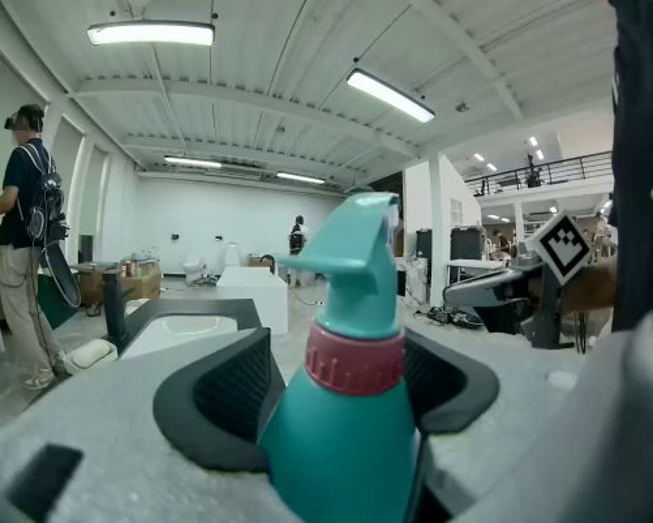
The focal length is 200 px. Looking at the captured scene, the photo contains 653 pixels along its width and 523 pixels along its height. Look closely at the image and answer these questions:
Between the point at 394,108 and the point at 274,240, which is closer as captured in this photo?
the point at 394,108

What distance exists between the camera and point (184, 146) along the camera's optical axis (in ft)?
9.237

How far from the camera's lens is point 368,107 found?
85.92 inches

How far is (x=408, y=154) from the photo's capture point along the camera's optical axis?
121.99 inches

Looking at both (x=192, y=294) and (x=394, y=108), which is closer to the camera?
(x=394, y=108)

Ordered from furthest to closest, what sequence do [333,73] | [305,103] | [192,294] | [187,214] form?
1. [187,214]
2. [192,294]
3. [305,103]
4. [333,73]

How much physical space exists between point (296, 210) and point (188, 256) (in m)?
3.108

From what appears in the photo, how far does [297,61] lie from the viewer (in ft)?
4.683

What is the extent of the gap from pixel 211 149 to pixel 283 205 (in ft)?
7.902

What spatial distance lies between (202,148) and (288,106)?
7.198 ft

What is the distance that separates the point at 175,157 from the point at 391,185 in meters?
5.169

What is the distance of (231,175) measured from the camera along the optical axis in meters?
4.366

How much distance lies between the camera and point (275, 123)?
8.635 ft

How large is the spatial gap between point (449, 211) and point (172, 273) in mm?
6243

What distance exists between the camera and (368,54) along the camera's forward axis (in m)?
1.286

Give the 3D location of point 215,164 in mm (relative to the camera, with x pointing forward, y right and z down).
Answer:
(3474, -2329, -1940)

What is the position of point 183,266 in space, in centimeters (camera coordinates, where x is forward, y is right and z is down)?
(393.6, -322.6, 20.3)

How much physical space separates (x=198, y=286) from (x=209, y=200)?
7.044 ft

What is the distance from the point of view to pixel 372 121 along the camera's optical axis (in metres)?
2.539

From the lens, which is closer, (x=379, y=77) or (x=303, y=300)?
(x=379, y=77)

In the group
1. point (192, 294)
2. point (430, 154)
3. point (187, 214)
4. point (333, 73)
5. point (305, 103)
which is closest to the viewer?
point (333, 73)

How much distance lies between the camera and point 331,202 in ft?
19.459

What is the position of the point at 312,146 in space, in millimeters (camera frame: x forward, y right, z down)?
(3449, -292, -2241)
